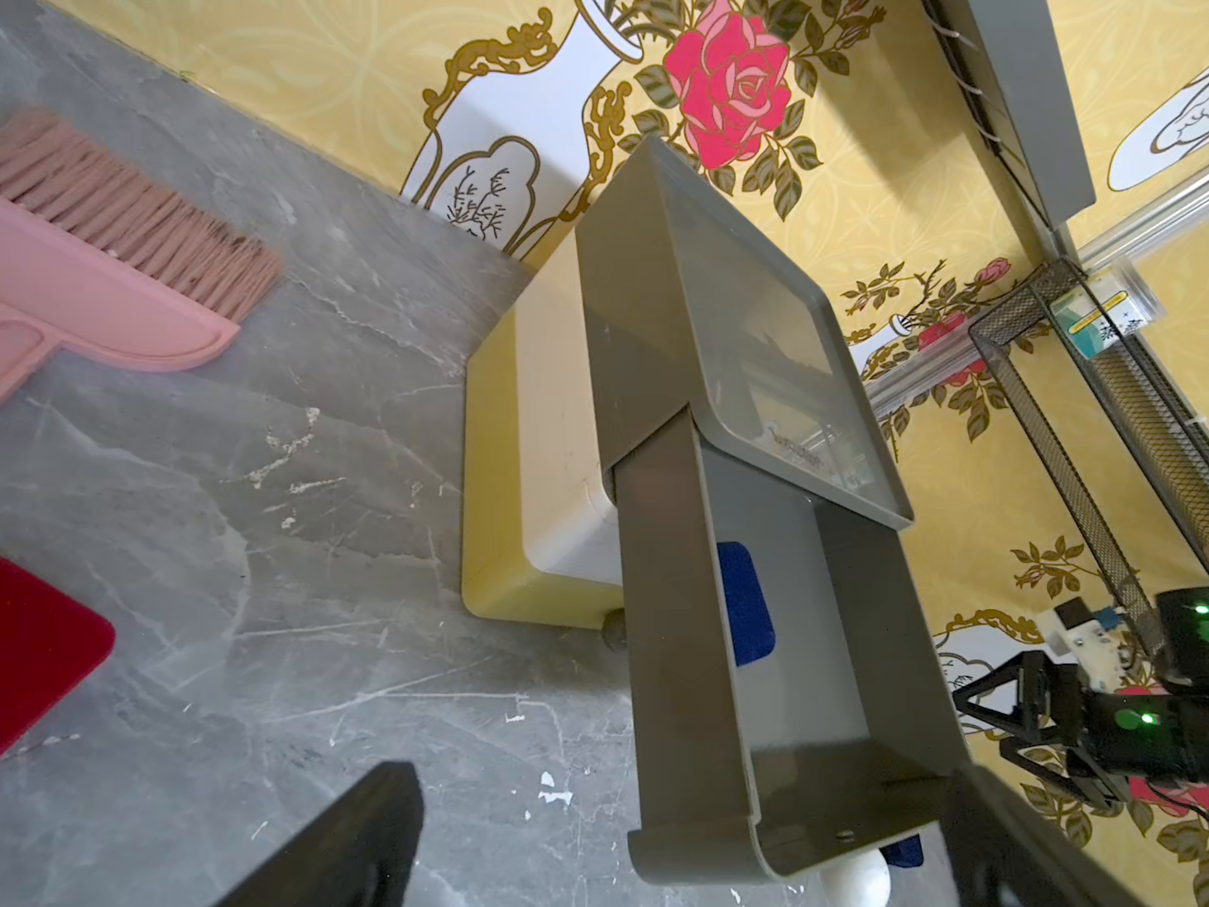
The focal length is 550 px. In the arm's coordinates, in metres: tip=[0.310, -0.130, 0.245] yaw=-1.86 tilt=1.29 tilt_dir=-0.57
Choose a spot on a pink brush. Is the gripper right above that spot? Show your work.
Pink brush: at (96, 266)
Spot straight below the gripper: (263, 905)
Gap right in the picture ≈ -0.181 m
Gap up in the picture ≈ 0.235 m
Picture right, in the arm's axes = (cos(yaw), sin(yaw)) = (cos(-1.86), sin(-1.86)) = (-0.285, -0.958)
Picture up, in the arm's axes = (-sin(yaw), cos(yaw)) = (0.958, -0.285)
Move = gap right × picture right + gap up × picture up = -0.181 × (-0.285, -0.958) + 0.235 × (0.958, -0.285) = (0.277, 0.106) m
Target = tip + move = (0.310, -0.130) + (0.277, 0.106) = (0.587, -0.024) m
Distance to move = √(0.277² + 0.106²) = 0.297 m
Lined up (within 0.02 m)? 0.297 ≥ 0.02, so no
